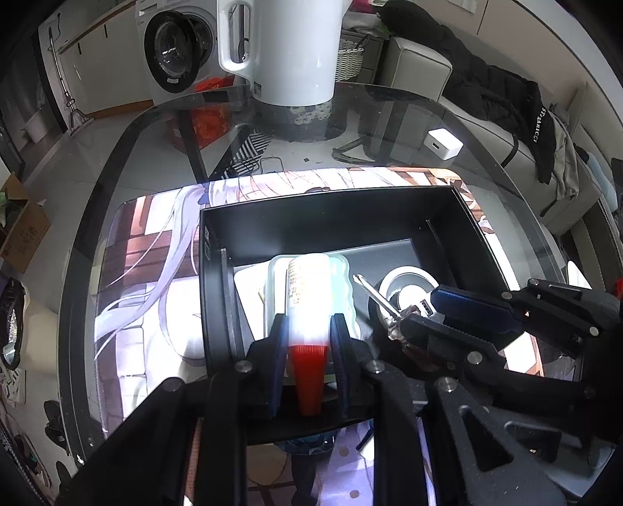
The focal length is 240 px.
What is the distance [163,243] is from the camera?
0.620ft

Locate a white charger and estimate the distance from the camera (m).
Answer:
(444, 144), 0.281 m

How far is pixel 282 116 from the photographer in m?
0.31

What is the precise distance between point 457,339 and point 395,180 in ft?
0.68

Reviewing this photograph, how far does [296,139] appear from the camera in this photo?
0.28 m

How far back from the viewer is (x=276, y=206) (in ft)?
0.44

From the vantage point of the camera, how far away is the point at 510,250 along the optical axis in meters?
0.23

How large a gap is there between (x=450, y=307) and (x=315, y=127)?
0.28 m

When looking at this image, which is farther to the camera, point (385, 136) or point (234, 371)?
point (385, 136)

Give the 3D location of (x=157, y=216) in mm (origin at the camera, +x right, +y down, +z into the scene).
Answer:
(-152, -42, 203)

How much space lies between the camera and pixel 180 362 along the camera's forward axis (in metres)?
0.15

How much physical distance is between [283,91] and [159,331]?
0.36m

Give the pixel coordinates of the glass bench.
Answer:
(389, 116)

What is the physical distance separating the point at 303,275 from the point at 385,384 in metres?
0.07

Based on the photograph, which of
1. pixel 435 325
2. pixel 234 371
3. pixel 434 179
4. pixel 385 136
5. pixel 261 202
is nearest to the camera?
pixel 234 371

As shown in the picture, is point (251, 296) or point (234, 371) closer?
point (234, 371)

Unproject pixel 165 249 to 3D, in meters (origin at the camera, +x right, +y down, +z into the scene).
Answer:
(-0.130, -0.009, 0.187)

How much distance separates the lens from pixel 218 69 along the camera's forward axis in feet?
2.67

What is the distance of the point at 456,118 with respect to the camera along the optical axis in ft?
1.30

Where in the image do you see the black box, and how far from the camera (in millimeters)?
(330, 218), 156 millimeters

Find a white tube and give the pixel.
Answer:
(310, 295)
